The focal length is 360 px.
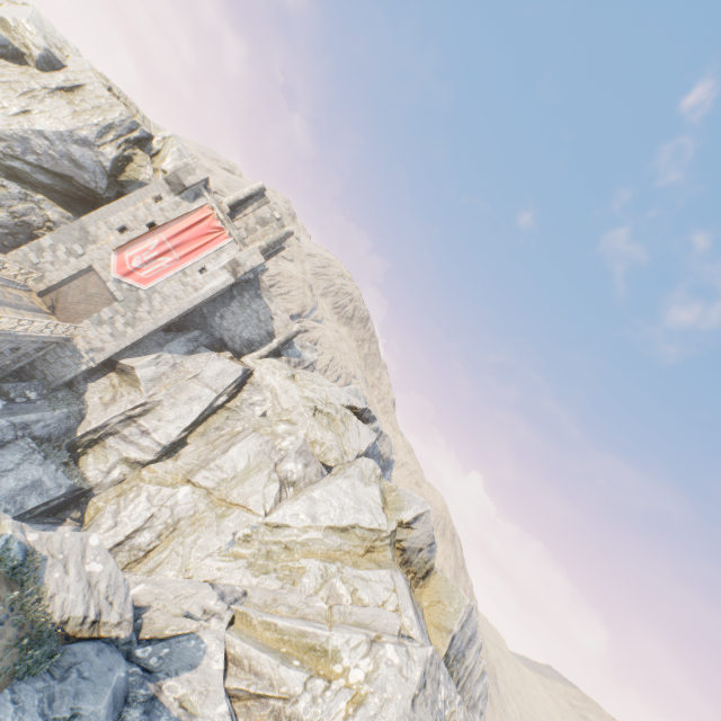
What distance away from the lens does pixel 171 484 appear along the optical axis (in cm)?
2248

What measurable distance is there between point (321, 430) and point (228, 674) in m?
17.8

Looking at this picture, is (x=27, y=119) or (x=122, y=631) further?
(x=27, y=119)

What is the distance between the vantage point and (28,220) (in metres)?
25.7

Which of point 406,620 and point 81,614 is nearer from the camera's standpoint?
point 81,614

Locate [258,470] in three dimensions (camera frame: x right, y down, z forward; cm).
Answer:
(-665, 716, 2350)

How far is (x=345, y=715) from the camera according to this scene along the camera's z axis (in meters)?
11.6

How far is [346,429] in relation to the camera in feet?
104

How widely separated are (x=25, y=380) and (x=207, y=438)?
12803 millimetres

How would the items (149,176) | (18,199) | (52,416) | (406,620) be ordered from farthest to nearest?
1. (149,176)
2. (18,199)
3. (52,416)
4. (406,620)

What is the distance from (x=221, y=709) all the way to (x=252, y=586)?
7372 millimetres

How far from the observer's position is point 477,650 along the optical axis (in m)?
24.9

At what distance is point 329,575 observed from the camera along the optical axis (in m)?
19.1

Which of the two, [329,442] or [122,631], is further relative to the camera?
[329,442]

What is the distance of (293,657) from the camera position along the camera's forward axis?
13.0 meters

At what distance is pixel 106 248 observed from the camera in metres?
26.4

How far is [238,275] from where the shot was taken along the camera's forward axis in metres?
29.4

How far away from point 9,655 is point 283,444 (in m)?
17.5

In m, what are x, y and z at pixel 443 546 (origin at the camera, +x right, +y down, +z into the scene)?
(15.69, 35.33, 68.31)

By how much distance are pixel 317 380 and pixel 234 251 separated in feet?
43.8

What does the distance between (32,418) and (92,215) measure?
14542 mm

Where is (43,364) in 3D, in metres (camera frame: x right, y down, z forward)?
(-22.28, 0.28, 25.33)

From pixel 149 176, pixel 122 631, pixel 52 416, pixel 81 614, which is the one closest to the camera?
pixel 81 614
